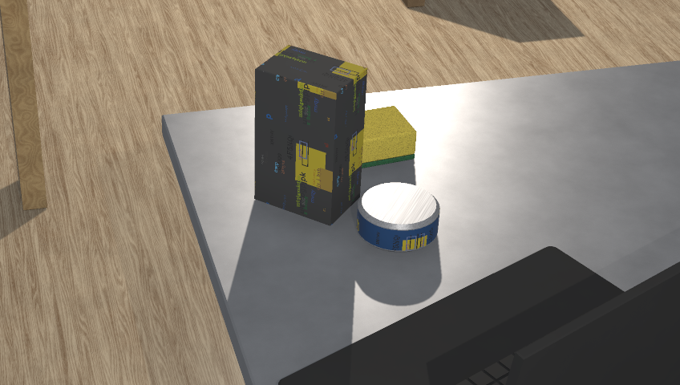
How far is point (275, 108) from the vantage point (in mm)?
1325

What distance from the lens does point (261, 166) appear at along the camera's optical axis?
1.37 metres

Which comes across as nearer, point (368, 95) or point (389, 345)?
point (389, 345)

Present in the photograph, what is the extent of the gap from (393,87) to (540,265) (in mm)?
2001

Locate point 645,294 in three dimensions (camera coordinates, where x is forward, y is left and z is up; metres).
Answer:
(0.926, -0.217, -0.072)

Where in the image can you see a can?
(398, 217)

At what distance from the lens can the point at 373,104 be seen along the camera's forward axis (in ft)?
5.19

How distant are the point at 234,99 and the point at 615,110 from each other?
1710mm

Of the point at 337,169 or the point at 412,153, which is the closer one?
the point at 337,169

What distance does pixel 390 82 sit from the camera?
3.30 meters

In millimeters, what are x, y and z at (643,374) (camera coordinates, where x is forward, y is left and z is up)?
(1016, -236, -141)

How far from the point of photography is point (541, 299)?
125.6cm

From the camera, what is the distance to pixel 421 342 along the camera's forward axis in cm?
119.5

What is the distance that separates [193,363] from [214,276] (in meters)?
1.11

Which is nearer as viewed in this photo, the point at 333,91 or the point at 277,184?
the point at 333,91

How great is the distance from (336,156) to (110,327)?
1242mm

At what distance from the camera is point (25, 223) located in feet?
8.93

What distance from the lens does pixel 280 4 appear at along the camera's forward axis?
3.65 metres
